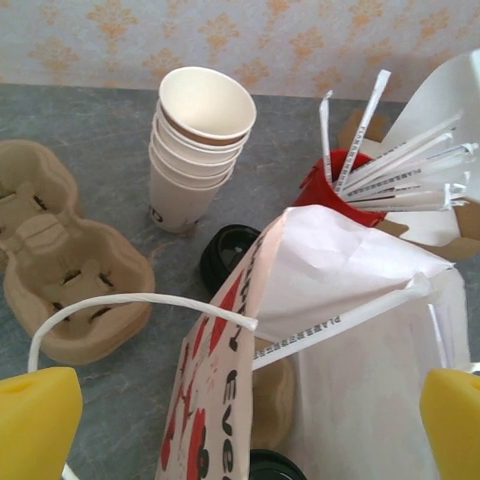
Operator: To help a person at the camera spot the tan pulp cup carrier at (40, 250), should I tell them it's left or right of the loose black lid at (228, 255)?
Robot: Left
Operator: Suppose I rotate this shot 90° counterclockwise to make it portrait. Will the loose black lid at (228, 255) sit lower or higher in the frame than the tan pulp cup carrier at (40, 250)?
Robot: Higher
